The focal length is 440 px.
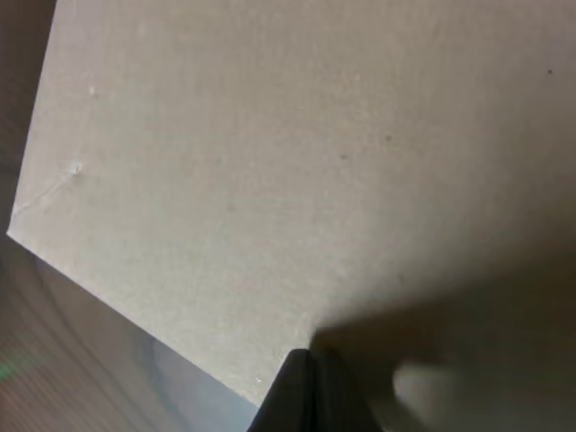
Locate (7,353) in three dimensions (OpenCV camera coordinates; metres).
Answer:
(-0.192, 0.094, 0.310)

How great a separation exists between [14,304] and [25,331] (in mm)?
20

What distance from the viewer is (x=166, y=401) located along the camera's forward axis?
0.251 meters

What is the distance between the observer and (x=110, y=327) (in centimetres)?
26.5

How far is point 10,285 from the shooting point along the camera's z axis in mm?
302

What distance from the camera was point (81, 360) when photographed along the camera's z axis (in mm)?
279

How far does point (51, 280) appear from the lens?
284mm

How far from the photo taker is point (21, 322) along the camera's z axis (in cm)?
30.0

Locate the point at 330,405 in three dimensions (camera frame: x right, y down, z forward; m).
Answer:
(0.007, 0.030, 0.069)

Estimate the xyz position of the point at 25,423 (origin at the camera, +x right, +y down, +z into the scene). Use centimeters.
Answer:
(-18.0, 14.2, 30.9)

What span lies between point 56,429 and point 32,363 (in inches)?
1.84

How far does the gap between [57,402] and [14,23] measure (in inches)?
9.44

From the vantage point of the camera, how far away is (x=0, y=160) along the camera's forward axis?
29.5 cm

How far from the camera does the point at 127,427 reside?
0.266m

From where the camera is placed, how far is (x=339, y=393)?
0.239ft
